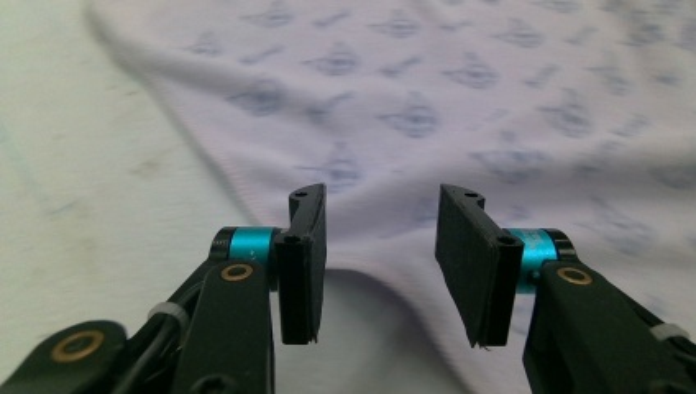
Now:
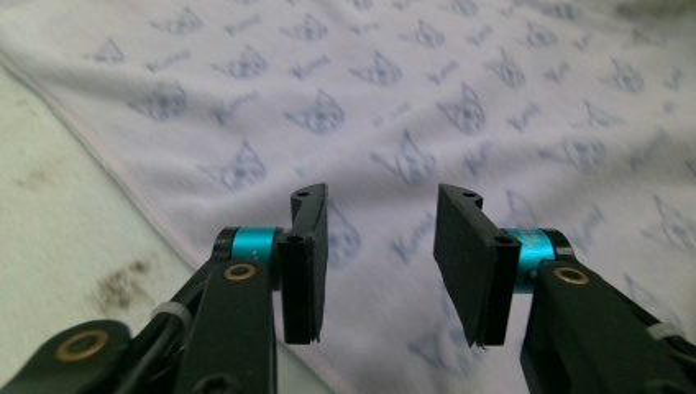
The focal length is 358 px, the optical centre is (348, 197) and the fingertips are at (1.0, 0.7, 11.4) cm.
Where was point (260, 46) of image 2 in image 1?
[350, 42]
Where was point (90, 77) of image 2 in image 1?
[192, 70]
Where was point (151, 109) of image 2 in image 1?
[249, 104]
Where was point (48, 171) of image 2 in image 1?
[157, 161]
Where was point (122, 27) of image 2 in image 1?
[217, 19]
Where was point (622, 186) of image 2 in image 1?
out of view
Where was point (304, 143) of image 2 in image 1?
[400, 145]
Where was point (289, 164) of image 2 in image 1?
[385, 166]
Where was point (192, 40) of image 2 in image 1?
[284, 34]
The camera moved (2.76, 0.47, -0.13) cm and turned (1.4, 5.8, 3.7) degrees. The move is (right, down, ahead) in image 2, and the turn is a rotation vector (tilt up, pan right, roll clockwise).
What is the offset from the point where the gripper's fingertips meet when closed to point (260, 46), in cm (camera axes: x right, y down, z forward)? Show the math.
Same point in image 1: (350, 42)
Lens distortion: small
Without the rotation = (350, 42) rotated by (-1.4, -5.8, -3.7) degrees = (304, 53)
Parallax in x = 304 - 260 = 44 px
Pixels from centre = 304 - 348 = -44 px
Depth = (focal length * move right - pixels from centre * move ahead) / parallax = (358 * 2.76 - (-44) * (-0.13)) / 44 = (988.08 - 5.72) / 44 = 982.36 / 44 = 22.3 cm
Right of the camera = (x - centre x) * depth / focal length = (260 - 348) * 22.3 / 358 = -5.5 cm
Down from the camera = (y - centre y) * depth / focal length = (46 - 197) * 22.3 / 358 = -9.4 cm
Offset = (right, down, depth) - fingertips = (-5.5, -9.4, 22.3) - (1.0, 0.7, 11.4) = (-6.5, -10.1, 10.9) cm
Between the fingers? no
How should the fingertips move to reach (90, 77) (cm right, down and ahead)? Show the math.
Same point in image 1: (192, 70)
Lens distortion: small
Without the rotation = (192, 70) rotated by (-1.4, -5.8, -3.7) degrees = (140, 85)
Parallax in x = 140 - 90 = 50 px
Pixels from centre = 140 - 348 = -208 px
Depth = (focal length * move right - pixels from centre * move ahead) / parallax = (358 * 2.76 - (-208) * (-0.13)) / 50 = (988.08 - 27.04) / 50 = 961.04 / 50 = 19.2 cm
Right of the camera ~ -14.0 cm
Down from the camera ~ -6.5 cm
Offset = (right, down, depth) - fingertips = (-14.0, -6.5, 19.2) - (1.0, 0.7, 11.4) = (-15.0, -7.2, 7.8) cm
Between the fingers? no
